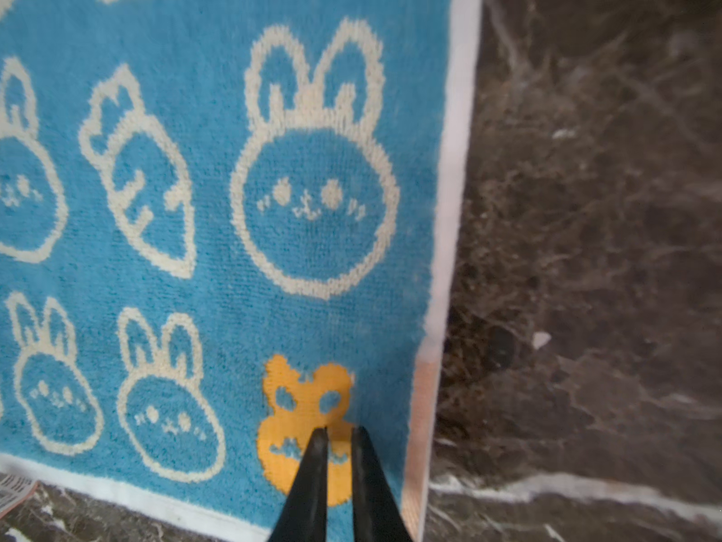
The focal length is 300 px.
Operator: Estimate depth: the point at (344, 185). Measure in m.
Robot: 0.084
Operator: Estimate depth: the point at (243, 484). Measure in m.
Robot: 0.111
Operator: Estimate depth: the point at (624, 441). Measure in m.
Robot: 0.092
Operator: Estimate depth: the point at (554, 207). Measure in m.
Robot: 0.082
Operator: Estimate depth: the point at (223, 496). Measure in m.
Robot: 0.115
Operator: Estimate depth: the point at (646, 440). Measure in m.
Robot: 0.091
